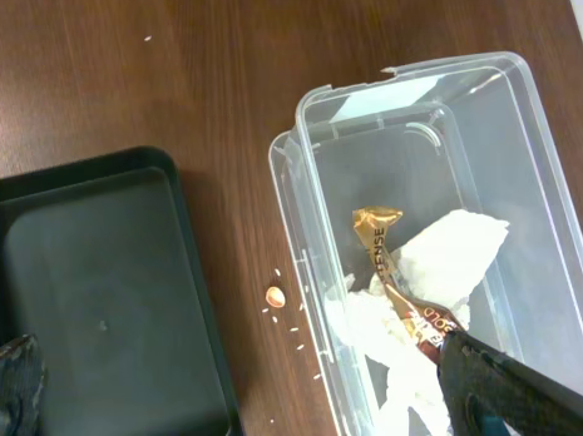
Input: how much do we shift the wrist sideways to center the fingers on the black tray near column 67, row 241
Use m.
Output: Left: 0.155 meters.
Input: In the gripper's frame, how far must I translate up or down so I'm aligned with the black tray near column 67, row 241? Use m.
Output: Down: 0.106 meters.
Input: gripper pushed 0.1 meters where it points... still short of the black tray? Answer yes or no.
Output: Yes.
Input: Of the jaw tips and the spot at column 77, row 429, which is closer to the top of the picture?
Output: The jaw tips.
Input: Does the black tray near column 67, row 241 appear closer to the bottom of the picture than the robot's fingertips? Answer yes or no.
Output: No.
